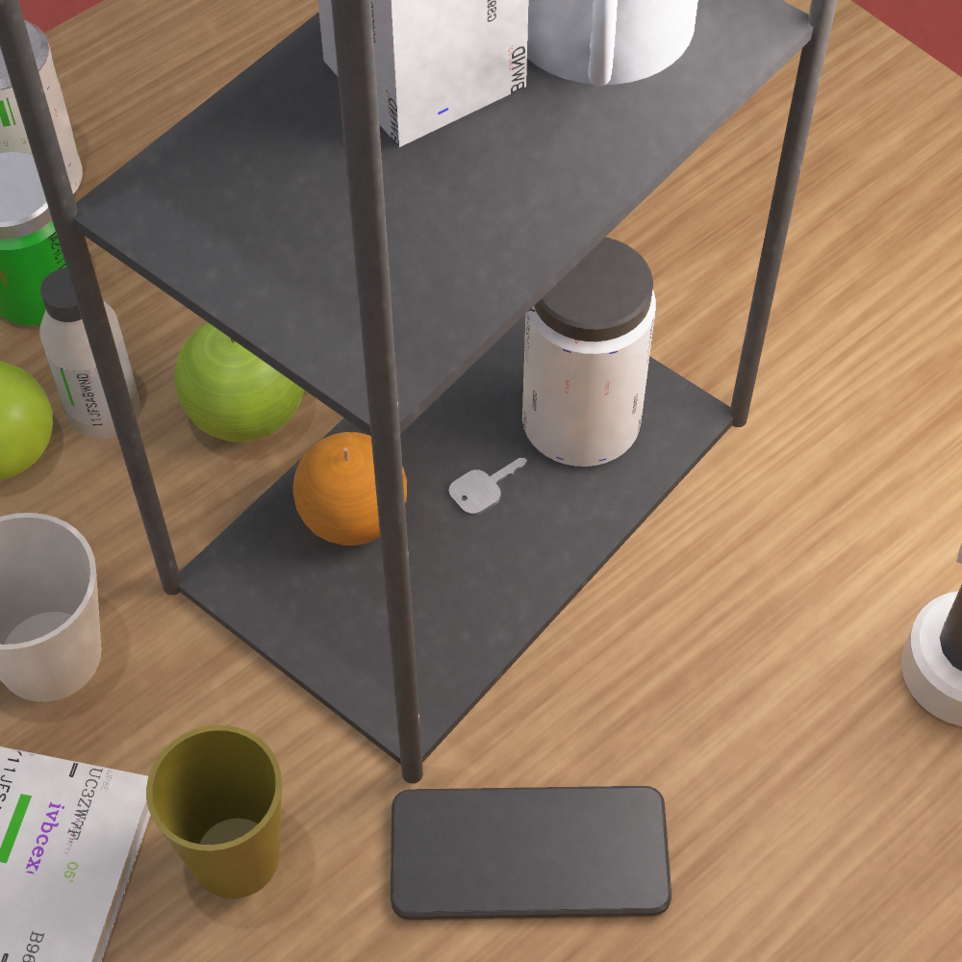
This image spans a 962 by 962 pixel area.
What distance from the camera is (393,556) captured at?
773 millimetres

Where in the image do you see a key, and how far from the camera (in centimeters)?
(481, 489), 106.8 centimeters

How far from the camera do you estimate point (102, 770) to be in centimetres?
96.1

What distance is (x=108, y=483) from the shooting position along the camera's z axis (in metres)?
1.084

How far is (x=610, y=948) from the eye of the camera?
92.5 centimetres

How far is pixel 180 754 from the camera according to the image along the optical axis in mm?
895

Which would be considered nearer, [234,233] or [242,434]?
[234,233]

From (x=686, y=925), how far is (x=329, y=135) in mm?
446

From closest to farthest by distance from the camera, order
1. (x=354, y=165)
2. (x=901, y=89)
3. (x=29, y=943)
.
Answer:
(x=354, y=165)
(x=29, y=943)
(x=901, y=89)

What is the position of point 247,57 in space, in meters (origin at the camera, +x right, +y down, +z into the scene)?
(-0.169, -0.306, 1.286)

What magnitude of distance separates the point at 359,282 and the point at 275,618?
435 millimetres

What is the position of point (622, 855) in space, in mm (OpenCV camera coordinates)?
(75, 199, 944)

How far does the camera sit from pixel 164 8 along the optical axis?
1.315 metres

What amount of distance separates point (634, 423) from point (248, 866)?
352 mm

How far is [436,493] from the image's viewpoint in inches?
42.13

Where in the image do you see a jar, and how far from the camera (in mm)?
(590, 358), 984 mm

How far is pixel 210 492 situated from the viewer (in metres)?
1.080

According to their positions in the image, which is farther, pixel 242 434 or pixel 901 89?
pixel 901 89

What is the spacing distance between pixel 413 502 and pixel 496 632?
0.101 m
